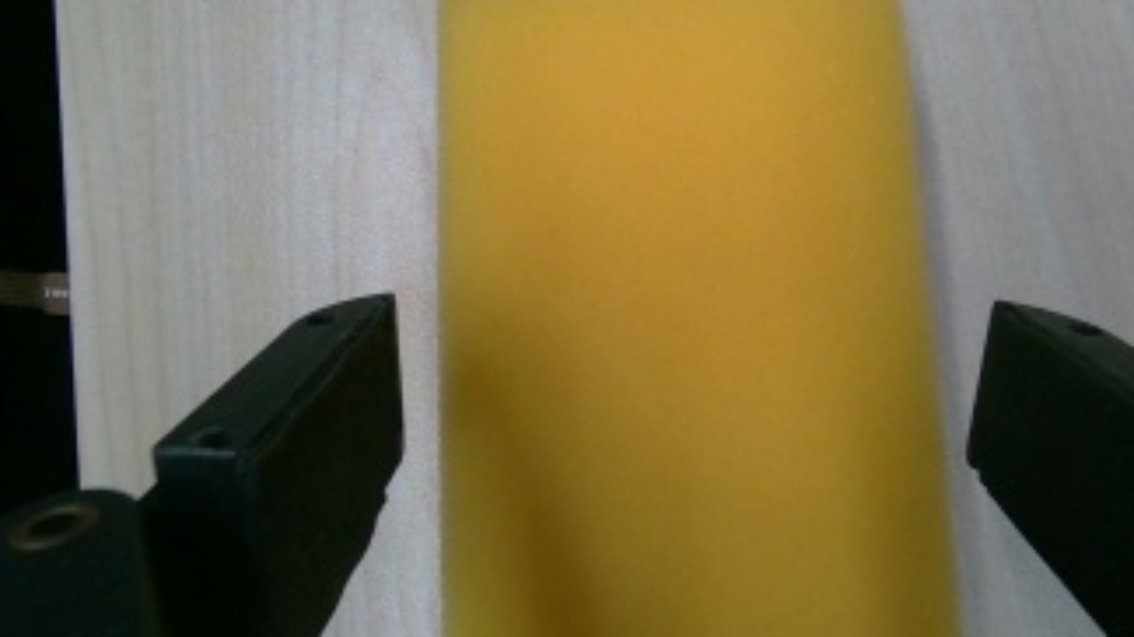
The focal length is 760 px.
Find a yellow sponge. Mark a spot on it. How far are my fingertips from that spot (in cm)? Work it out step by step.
Where the fingertips would meet: pixel (671, 323), depth ≈ 11.2 cm
Yellow sponge: pixel (698, 551), depth ≈ 10.2 cm
Ahead = object depth − fingertip depth = 10.2 − 11.2 = -1.0 cm
Right of the fingertips ≈ 0.3 cm
Down from the fingertips ≈ 3.0 cm
Straight-line distance = √(ahead² + right² + down²) = √((-1.0)² + 0.3² + 3.0²) = 3.2 cm
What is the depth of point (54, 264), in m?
0.255
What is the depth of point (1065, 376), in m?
0.077
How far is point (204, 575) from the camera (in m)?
0.063
